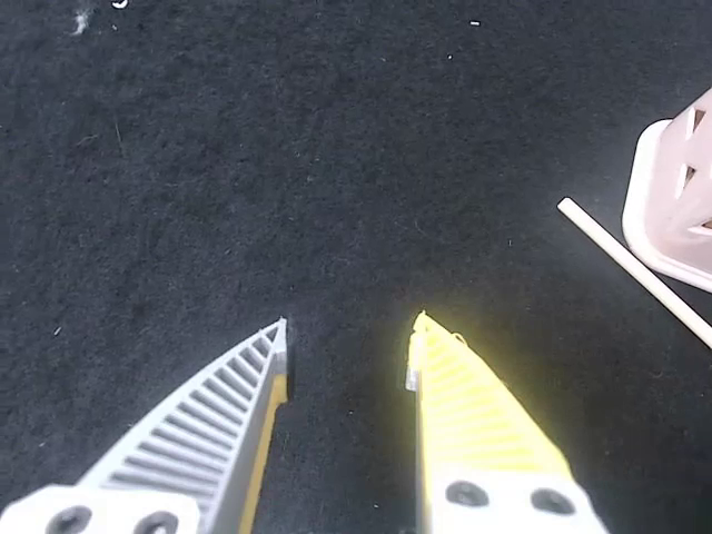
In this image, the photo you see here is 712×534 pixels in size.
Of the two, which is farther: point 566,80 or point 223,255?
point 566,80

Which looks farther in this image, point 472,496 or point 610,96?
point 610,96

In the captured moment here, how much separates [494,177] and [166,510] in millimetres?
176

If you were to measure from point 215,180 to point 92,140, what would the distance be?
4.9 cm

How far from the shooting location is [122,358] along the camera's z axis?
0.170 m

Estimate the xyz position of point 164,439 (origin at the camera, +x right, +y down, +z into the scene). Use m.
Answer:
(-0.032, 0.032, 0.090)

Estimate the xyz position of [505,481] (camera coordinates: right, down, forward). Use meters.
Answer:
(0.025, 0.034, 0.077)

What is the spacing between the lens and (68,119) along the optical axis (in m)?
0.195

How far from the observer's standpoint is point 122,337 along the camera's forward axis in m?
0.172

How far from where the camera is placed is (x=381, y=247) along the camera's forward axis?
0.632 ft

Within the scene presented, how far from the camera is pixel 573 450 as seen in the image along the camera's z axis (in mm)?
177

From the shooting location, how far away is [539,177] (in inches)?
8.23

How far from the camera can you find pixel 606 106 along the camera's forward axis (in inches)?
8.81

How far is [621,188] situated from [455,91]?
3.15 inches

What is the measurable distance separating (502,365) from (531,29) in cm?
15.5

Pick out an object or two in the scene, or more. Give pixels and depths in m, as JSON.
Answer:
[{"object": "single chopstick", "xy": [635, 273], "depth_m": 0.199}]

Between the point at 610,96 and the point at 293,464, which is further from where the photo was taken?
the point at 610,96

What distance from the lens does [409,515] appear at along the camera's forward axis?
0.165 metres
